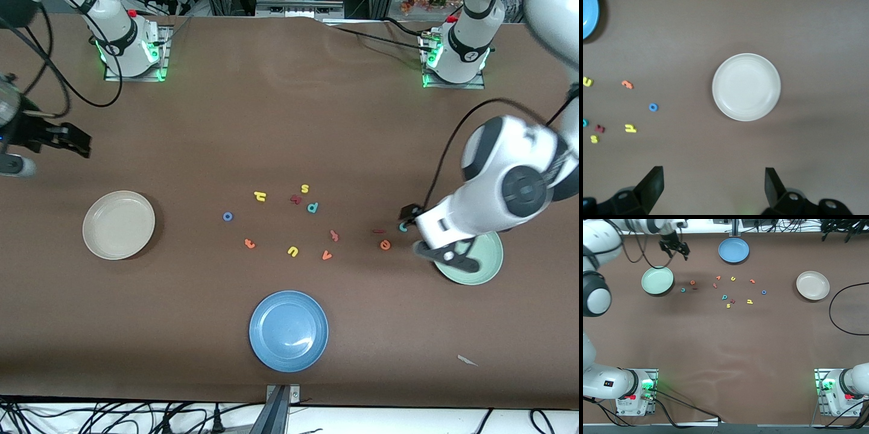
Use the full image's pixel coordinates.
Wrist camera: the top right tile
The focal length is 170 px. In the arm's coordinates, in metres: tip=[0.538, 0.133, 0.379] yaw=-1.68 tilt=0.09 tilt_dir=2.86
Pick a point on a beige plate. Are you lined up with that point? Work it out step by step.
Beige plate: at (746, 87)
Going straight down, the gripper lands at: (724, 102)
Gap right in the image: about 0.069 m
Gap up in the image: about 0.044 m
Image right, in the arm's axes = (cos(yaw), sin(yaw)) = (cos(-1.68), sin(-1.68)) = (-0.109, -0.994)
Image up, in the arm's axes = (-sin(yaw), cos(yaw)) = (0.994, -0.109)
Move = gap right * image right + gap up * image up = 0.069 * (-0.109, -0.994) + 0.044 * (0.994, -0.109) = (0.036, -0.073) m
New position = tip + move = (0.538, 0.133) + (0.036, -0.073) = (0.574, 0.060) m
Length of the move = sqrt(0.036^2 + (-0.073)^2) = 0.081 m
Lined up (within 0.02 m)? 0.081 >= 0.02, so no
